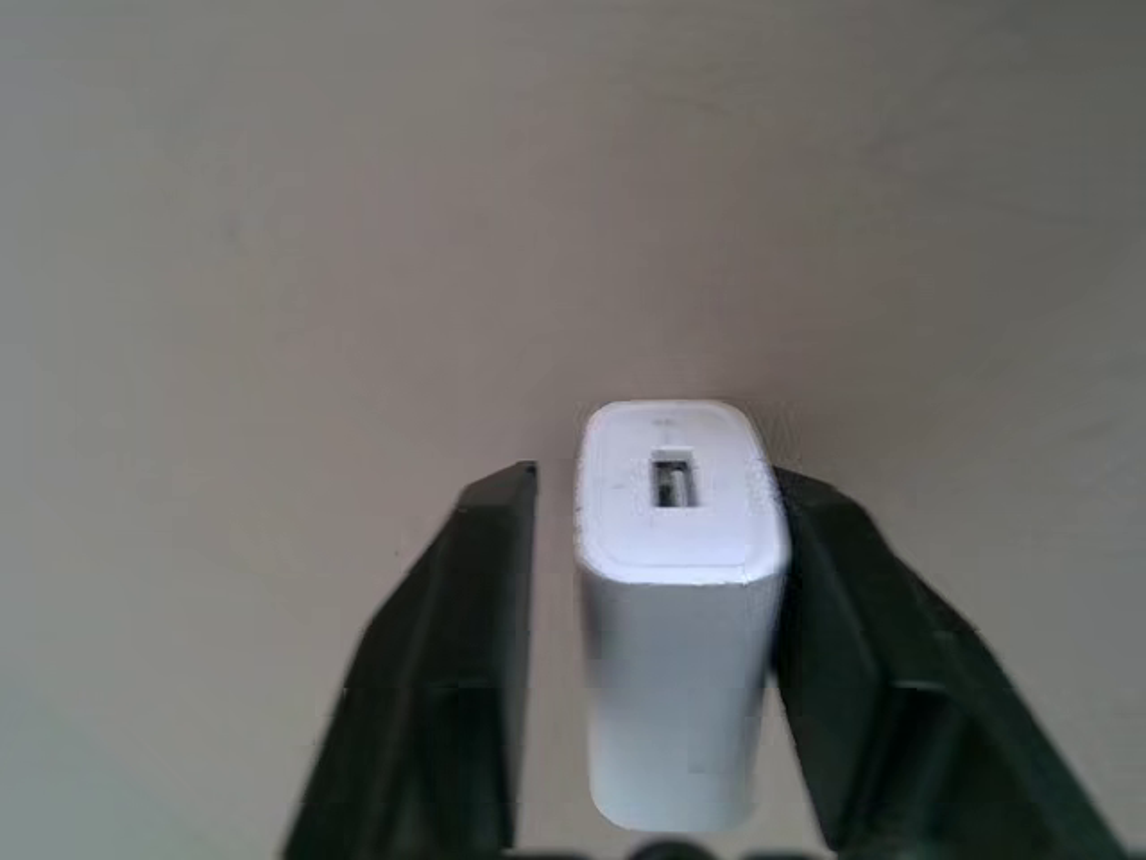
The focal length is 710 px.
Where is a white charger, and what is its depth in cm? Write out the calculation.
Position in the image: (683, 533)
Opposite edges: (584, 617), (776, 617)
Apparent size = 776 - 584 = 192 px
Real size ≈ 2.2 cm
Depth = focal length × real size / apparent size = 710 × 2.2 / 192 = 8.1 cm
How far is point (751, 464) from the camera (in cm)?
9.2
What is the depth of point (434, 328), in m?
0.11
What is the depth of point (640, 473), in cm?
9.1
